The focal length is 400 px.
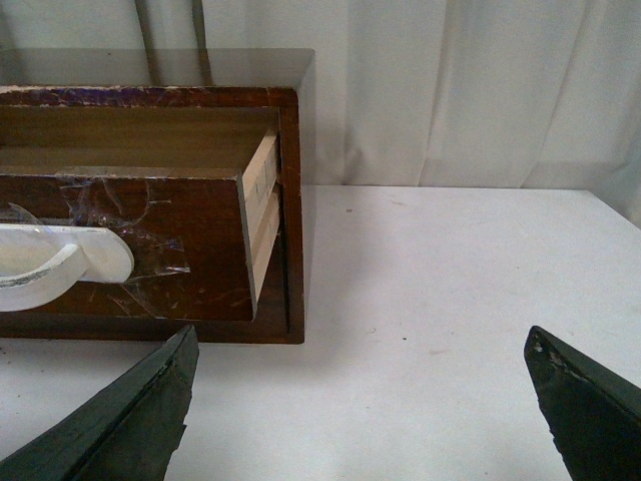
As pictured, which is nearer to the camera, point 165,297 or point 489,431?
point 165,297

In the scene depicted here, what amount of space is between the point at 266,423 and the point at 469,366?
0.175m

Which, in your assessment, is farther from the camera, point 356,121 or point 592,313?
point 356,121

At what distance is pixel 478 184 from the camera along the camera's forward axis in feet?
2.157

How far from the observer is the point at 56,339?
360 millimetres

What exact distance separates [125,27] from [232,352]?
459 mm

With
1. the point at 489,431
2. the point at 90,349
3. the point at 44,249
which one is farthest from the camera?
the point at 90,349

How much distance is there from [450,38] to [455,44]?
1.1 cm

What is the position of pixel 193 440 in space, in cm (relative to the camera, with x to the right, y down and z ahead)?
(-8.9, 13.8, 27.9)

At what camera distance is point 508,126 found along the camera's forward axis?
1.956 ft

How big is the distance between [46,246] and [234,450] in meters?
0.183

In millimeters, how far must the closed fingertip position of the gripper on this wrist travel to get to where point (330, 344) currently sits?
268

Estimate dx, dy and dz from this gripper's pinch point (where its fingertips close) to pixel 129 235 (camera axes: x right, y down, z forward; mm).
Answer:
(-92, -27, 75)

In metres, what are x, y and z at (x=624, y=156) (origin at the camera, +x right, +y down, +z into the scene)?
(0.479, -0.139, 0.622)

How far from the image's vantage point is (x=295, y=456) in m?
0.269

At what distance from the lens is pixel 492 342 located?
365mm

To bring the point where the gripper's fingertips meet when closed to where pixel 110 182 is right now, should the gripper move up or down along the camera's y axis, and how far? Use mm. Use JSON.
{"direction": "up", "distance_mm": 48}

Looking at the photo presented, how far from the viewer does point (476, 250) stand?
1.655 feet

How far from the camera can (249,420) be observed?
0.293 meters

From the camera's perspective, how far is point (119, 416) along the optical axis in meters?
0.069

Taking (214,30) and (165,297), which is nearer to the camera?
(165,297)

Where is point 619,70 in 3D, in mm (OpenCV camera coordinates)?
(415, -242, 548)

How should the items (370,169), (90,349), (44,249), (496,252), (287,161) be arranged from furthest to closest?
(370,169) > (496,252) > (90,349) > (287,161) > (44,249)

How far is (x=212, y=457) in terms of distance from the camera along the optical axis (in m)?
0.268

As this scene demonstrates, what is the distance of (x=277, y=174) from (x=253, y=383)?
16.9 centimetres

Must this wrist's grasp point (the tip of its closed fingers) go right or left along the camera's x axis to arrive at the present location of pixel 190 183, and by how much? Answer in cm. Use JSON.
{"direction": "left", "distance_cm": 6.1}

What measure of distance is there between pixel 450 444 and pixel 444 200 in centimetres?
41.6
